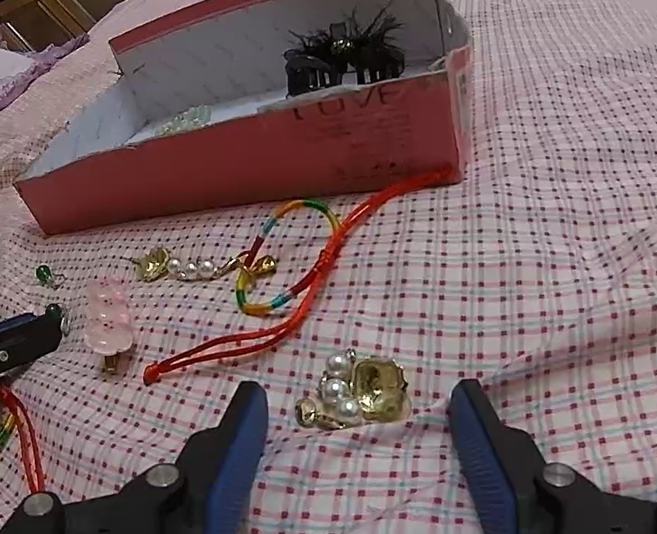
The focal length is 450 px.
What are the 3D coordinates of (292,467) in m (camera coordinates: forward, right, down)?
(0.103, -0.010, 0.050)

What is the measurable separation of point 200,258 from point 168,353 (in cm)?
5.1

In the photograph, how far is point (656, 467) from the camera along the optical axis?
0.239 feet

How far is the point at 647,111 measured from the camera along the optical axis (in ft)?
0.57

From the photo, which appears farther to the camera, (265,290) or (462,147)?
(462,147)

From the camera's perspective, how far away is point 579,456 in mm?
84

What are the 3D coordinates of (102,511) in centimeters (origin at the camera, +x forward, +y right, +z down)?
(6.8, -4.4, 4.6)

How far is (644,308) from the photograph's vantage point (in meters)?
0.10

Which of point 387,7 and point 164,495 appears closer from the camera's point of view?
point 164,495

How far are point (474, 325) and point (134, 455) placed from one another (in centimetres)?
10.7

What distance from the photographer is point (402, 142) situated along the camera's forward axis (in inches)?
6.82

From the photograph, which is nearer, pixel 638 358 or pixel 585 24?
pixel 638 358

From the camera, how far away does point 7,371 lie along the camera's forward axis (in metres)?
0.16

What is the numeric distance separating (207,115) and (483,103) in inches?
7.83

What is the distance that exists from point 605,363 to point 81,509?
0.414ft

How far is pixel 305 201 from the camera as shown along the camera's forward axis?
0.613 ft

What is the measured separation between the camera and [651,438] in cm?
7.9
